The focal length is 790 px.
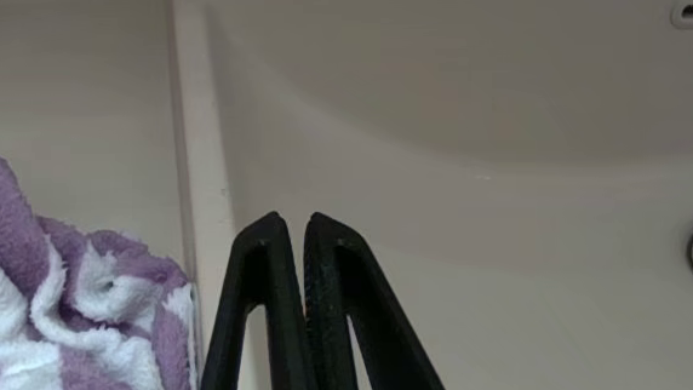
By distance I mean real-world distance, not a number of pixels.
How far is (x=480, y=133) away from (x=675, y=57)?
108mm

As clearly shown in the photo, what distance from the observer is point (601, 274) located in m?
0.417

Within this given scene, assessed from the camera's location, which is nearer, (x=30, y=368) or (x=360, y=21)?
(x=30, y=368)

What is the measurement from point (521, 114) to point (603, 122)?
46 mm

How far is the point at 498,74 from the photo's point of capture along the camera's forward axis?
451 mm

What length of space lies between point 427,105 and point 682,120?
142 mm

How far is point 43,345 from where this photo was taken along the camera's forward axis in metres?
0.260

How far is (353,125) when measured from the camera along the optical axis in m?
0.448

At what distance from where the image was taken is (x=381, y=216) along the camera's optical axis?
424 mm

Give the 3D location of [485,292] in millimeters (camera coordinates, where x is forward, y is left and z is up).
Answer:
(399, -67, -49)

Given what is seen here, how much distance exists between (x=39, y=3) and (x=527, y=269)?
342mm

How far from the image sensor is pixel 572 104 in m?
0.462

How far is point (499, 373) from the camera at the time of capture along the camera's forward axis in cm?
36.2

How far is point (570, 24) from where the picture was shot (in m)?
0.446

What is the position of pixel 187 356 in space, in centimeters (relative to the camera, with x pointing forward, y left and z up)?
(27.2, 5.7, -5.8)

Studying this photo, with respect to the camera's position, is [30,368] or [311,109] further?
[311,109]

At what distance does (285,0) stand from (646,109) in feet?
0.686

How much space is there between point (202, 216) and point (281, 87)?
0.159m

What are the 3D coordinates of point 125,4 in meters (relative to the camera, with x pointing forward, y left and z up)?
(0.499, 0.141, 0.121)

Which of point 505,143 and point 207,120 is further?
point 505,143

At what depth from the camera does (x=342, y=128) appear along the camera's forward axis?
0.446m
